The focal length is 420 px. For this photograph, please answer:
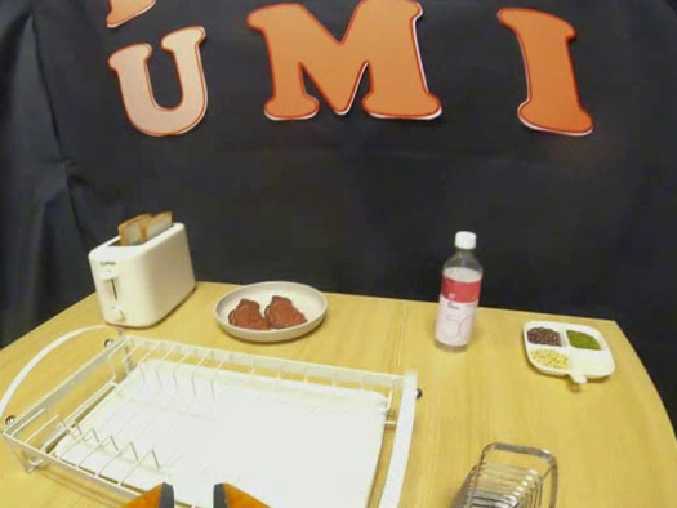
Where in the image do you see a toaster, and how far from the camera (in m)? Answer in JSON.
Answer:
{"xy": [142, 276], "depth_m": 0.629}

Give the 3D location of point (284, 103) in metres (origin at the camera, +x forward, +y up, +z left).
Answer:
(0.802, 0.347, 0.085)

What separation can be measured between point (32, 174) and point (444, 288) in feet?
3.309

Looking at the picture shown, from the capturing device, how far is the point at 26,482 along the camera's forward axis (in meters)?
0.290

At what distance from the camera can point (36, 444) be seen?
0.348 metres

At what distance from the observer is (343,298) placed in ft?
2.602

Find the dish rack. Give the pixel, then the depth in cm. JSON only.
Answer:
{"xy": [75, 422], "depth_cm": 40.2}

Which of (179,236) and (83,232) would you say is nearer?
(179,236)

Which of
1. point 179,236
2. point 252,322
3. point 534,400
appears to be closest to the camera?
point 534,400

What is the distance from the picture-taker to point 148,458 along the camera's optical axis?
1.204ft

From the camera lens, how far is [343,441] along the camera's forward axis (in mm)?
415

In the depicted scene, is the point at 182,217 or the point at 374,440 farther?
the point at 182,217

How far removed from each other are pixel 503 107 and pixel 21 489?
37.81 inches

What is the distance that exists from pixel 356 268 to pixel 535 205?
0.405 m

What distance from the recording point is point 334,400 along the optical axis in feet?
1.570

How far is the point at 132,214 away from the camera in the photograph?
101.8 centimetres

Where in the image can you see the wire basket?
(498, 506)

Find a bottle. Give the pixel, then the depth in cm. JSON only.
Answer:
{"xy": [459, 293], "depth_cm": 58.6}

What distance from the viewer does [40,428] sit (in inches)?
14.30

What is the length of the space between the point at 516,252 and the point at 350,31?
55.2 centimetres

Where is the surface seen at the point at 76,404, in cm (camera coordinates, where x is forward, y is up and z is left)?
(43.7, -22.3, 33.1)
